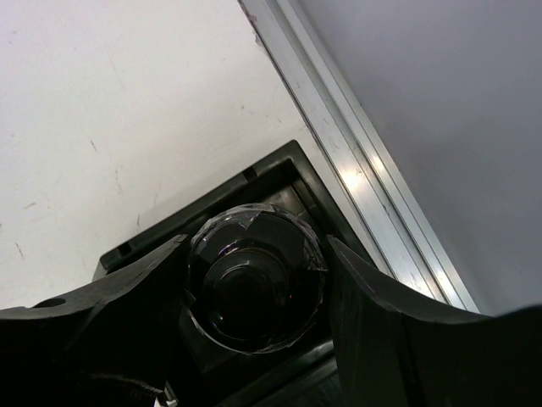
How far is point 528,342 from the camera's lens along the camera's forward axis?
3.6cm

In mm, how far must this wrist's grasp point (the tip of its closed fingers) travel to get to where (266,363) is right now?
99

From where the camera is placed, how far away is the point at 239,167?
0.28 meters

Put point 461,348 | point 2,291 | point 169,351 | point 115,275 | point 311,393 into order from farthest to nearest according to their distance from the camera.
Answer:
point 2,291, point 311,393, point 169,351, point 115,275, point 461,348

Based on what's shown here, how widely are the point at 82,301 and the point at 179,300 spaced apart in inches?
2.21

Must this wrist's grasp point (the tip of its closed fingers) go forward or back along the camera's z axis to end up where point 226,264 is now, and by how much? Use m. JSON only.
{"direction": "back", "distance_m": 0.035}

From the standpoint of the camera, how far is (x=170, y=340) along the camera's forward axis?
0.12 meters

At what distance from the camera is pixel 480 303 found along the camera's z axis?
0.29 m

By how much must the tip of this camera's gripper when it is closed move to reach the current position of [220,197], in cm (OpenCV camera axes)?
(-2.4, -2.3, 5.1)

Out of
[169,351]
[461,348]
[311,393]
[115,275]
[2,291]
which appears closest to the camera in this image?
[461,348]

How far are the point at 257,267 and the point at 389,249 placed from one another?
0.20 metres

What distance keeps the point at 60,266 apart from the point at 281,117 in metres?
0.23

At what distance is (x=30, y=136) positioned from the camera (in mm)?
291

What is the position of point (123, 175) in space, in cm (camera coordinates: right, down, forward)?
(-12.8, -2.9, 28.5)

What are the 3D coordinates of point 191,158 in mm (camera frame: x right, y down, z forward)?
(-68, -42, 284)

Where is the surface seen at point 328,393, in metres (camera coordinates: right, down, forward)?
(0.033, 0.106, 0.189)

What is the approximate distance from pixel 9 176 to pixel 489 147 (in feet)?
1.22

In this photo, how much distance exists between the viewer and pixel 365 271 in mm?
102

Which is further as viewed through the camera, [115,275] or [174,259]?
[174,259]

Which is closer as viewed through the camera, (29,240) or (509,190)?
(509,190)

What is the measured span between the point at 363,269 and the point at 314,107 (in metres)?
0.22

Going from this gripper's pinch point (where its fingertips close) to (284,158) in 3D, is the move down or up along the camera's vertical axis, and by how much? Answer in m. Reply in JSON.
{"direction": "up", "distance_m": 0.047}

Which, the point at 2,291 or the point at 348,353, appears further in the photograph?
the point at 2,291

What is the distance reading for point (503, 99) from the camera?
0.553 feet

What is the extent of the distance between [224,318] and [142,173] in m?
0.21

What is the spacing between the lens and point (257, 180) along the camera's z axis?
20.2cm

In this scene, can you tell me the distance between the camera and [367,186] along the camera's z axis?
293mm
